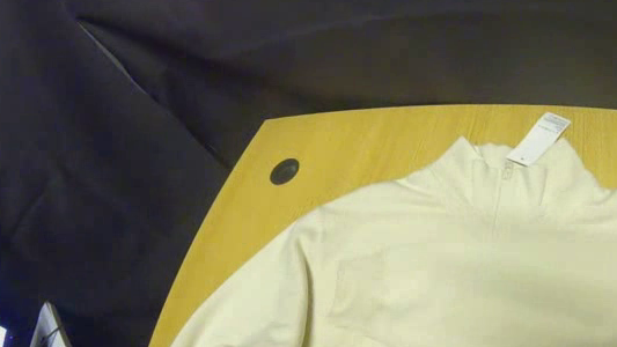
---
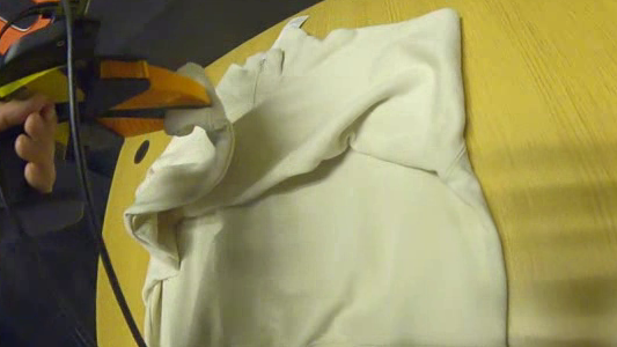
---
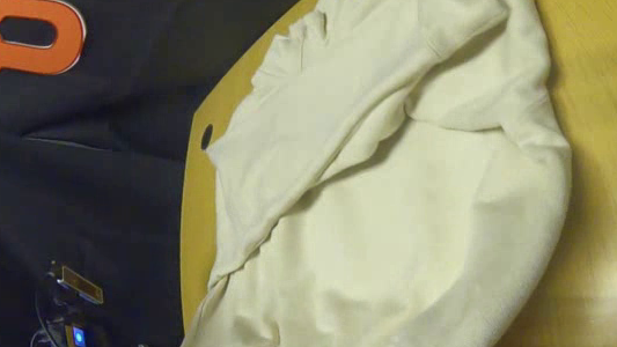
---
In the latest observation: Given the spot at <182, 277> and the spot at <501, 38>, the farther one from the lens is the spot at <182, 277>.
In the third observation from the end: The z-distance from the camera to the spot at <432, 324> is 30.1 cm.
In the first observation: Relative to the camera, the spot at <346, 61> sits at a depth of 54.8 cm.
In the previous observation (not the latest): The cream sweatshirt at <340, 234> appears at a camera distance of 32.4 cm.
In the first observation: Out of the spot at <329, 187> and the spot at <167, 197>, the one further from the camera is the spot at <167, 197>.
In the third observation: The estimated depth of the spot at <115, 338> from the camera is 106.8 cm.
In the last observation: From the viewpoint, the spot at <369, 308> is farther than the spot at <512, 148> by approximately 6.1 cm.
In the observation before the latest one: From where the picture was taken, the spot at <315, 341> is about 28.4 cm away.
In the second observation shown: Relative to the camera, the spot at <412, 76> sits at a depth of 34.3 cm.
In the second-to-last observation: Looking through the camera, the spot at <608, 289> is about 17.4 cm away.
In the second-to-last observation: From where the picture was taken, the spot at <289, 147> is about 39.9 cm away.
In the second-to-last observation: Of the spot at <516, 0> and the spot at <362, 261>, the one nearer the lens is the spot at <362, 261>.
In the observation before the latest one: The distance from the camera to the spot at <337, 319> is 28.4 cm.
